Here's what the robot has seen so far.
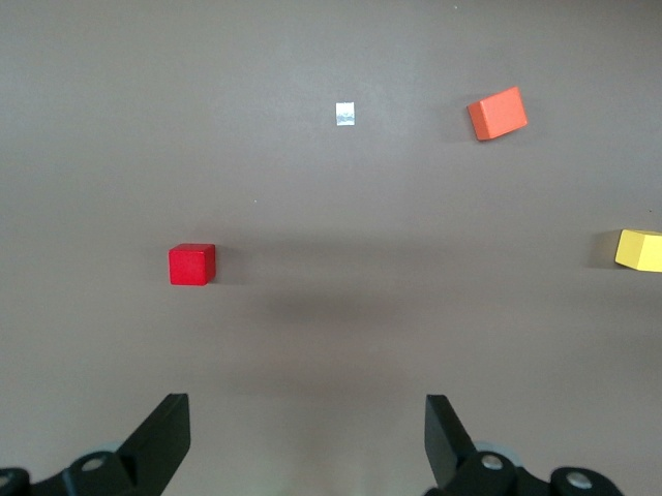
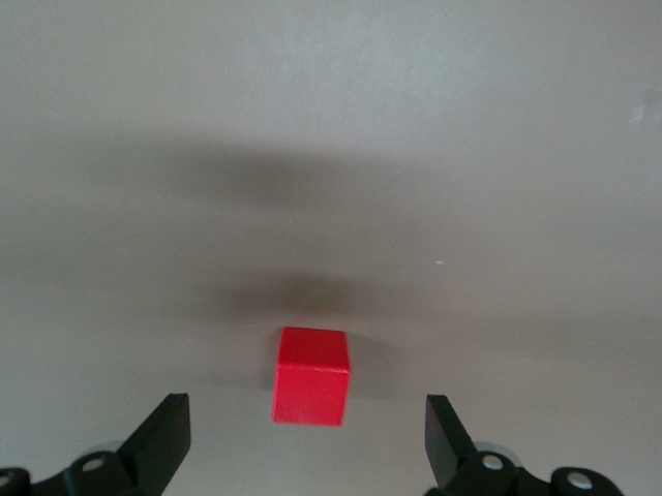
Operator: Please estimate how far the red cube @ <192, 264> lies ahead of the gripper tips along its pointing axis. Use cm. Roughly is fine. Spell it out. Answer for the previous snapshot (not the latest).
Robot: thirty-seven centimetres
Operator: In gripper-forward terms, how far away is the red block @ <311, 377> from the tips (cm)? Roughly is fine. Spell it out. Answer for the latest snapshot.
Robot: ten centimetres
